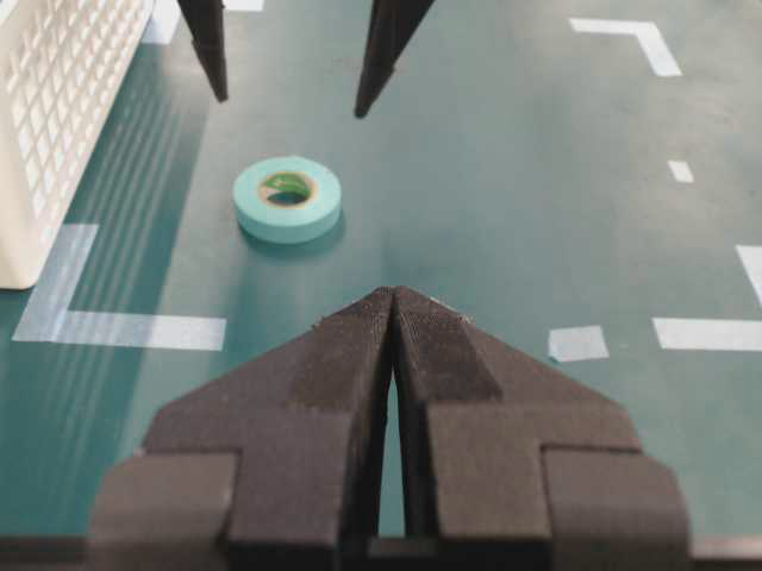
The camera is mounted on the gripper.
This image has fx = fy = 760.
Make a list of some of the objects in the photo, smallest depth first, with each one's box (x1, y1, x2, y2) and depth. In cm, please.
white plastic basket: [0, 0, 152, 289]; 33.9 cm
teal tape roll: [233, 157, 342, 244]; 38.9 cm

